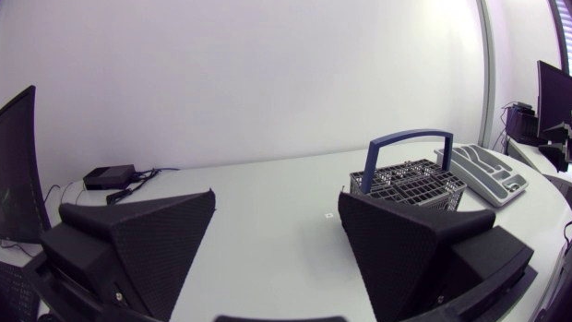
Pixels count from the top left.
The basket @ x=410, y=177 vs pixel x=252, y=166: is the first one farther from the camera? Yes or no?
No.
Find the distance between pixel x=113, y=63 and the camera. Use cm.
55.7cm.
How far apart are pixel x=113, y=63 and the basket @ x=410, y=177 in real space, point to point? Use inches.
41.1in.
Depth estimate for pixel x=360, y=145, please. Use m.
0.865m.
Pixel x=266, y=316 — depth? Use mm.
249mm.
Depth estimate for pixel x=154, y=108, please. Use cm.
66.7cm.
